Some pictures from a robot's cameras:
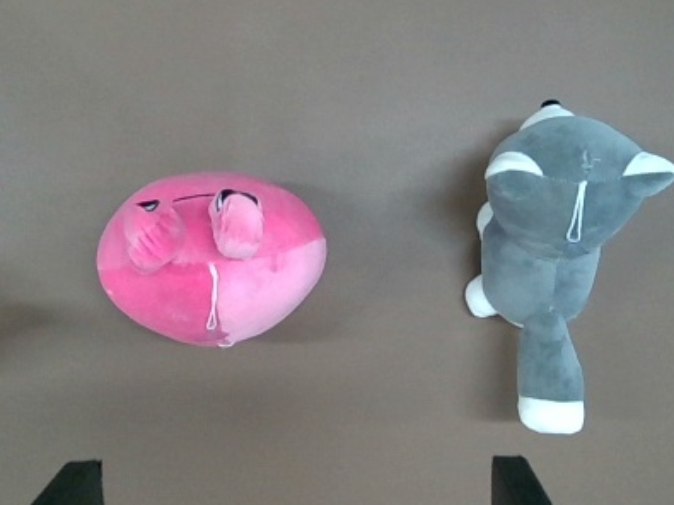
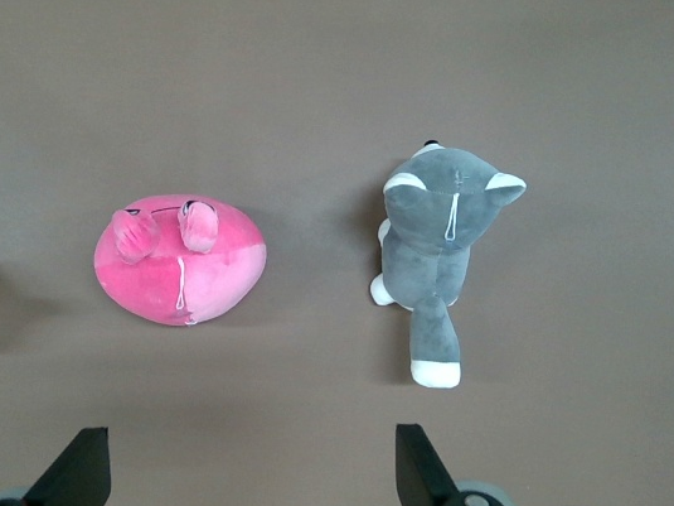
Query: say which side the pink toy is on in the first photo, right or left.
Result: left
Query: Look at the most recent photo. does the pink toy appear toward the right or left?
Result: left
